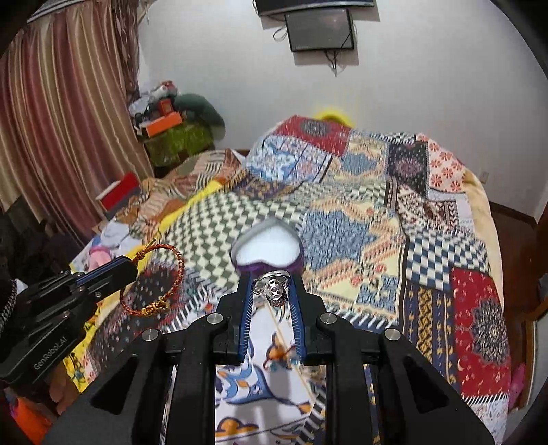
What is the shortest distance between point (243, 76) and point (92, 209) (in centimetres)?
155.9

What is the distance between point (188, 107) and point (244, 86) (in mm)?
452

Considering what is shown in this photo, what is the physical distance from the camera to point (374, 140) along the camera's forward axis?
61.4cm

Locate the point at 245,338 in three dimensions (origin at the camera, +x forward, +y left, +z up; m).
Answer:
(0.074, 0.008, -0.044)

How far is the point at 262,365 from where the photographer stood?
0.551 ft

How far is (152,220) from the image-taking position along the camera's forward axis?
75.0 centimetres

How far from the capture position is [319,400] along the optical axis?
0.427ft

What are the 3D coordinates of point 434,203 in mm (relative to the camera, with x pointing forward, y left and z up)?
(436, -452, 61)

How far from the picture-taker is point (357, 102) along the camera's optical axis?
1.094 metres

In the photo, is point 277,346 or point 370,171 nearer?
point 277,346

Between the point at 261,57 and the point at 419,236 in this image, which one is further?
the point at 261,57

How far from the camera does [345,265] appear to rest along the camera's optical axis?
0.809 feet

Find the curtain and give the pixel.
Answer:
(62, 120)

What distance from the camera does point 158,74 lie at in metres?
1.445

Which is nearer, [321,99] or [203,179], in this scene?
[203,179]

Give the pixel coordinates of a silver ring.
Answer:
(272, 287)

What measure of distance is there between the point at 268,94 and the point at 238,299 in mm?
1563

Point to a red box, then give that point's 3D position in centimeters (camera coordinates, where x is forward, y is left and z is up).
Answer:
(120, 195), at (101.7, 85.5, 18.2)

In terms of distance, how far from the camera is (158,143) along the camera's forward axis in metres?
1.416

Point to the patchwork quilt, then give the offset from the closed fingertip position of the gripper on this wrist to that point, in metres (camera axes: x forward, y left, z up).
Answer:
(377,223), offset (0.184, -0.180, 0.042)

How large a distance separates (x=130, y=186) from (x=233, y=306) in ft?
4.233
